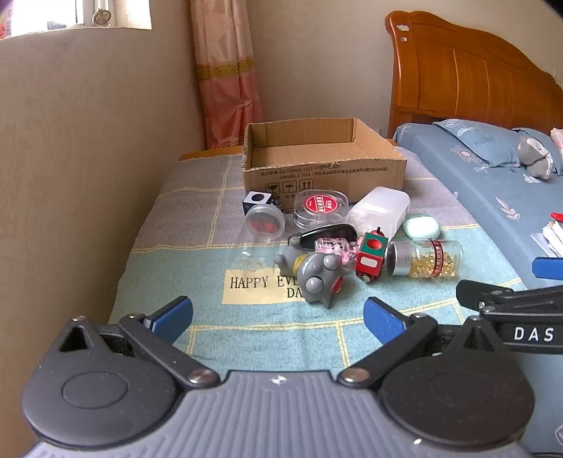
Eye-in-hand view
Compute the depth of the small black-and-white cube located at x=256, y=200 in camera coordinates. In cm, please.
36.1 cm.
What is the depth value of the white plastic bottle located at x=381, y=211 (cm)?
32.0 cm.
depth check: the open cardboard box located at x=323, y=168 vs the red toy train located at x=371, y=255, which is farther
The open cardboard box.
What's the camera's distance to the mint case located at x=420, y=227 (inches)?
13.0 in.
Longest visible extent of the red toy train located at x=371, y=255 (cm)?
6.3 cm.
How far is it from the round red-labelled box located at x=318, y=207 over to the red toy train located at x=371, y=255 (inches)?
4.3 in.
